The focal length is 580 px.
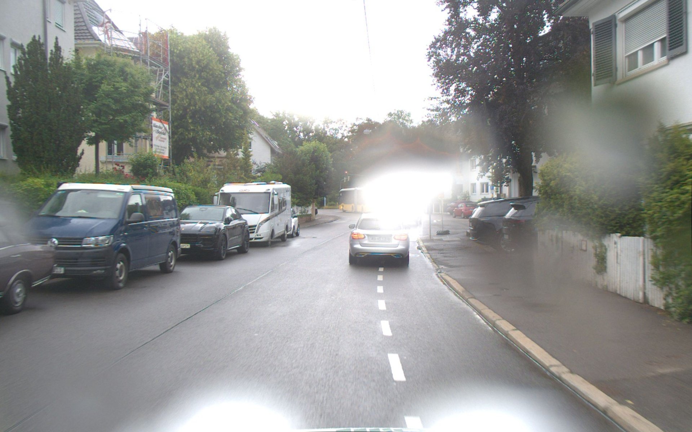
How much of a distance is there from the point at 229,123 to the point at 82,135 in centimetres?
2393

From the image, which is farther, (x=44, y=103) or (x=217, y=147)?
(x=217, y=147)

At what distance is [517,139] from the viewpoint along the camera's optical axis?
21047 millimetres

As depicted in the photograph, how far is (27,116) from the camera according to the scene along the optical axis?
17.5 meters

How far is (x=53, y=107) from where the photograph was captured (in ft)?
58.1

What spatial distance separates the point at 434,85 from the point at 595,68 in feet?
28.1

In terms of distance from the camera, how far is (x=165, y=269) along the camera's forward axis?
46.2ft

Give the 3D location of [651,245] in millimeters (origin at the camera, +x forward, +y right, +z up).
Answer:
(9069, 4673, -491)

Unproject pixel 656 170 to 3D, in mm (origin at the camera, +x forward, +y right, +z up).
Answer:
(8501, 4457, 593)

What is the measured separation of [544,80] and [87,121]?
15.6m

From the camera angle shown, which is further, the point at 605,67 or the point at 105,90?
the point at 105,90

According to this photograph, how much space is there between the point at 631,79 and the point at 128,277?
11685mm

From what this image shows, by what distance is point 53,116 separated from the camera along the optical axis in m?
17.6

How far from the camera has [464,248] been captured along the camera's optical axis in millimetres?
22721

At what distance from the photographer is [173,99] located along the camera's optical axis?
41.5m

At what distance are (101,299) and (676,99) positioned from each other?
1153 cm

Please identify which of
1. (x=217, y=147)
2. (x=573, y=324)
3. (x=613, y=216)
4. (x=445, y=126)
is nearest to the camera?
(x=573, y=324)

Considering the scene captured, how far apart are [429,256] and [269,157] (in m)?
44.9

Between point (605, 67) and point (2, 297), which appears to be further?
point (605, 67)

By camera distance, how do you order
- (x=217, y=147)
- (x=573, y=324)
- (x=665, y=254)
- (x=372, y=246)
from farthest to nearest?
(x=217, y=147)
(x=372, y=246)
(x=665, y=254)
(x=573, y=324)

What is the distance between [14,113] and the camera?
58.6ft

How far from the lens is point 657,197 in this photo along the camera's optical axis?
8.45 meters

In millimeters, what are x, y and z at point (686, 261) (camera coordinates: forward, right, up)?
(8037, 4620, -653)
